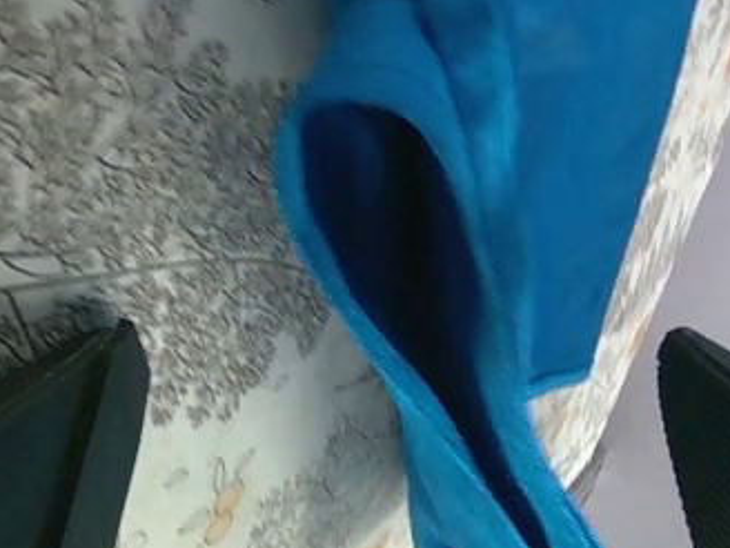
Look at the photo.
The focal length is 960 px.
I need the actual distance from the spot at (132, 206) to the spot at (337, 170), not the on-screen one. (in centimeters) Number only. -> 3.1
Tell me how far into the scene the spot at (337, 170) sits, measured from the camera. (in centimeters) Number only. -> 14.6
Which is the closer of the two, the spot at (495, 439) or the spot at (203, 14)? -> spot at (203, 14)
